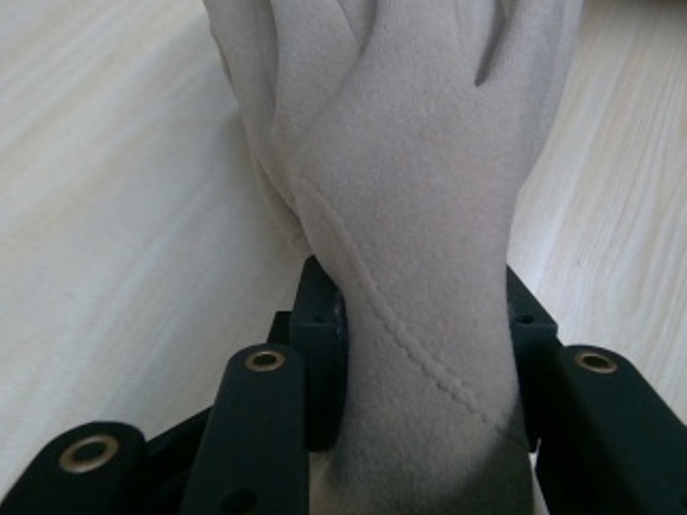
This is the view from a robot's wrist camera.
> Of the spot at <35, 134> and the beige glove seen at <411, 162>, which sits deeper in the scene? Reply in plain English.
When the spot at <35, 134> and the beige glove seen at <411, 162> are compared by camera distance, the farther is the spot at <35, 134>.
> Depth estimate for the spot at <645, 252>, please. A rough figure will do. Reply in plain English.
The spot at <645, 252> appears at a camera distance of 19 cm.
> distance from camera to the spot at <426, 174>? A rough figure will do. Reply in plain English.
The spot at <426, 174> lies at roughly 8 cm from the camera.
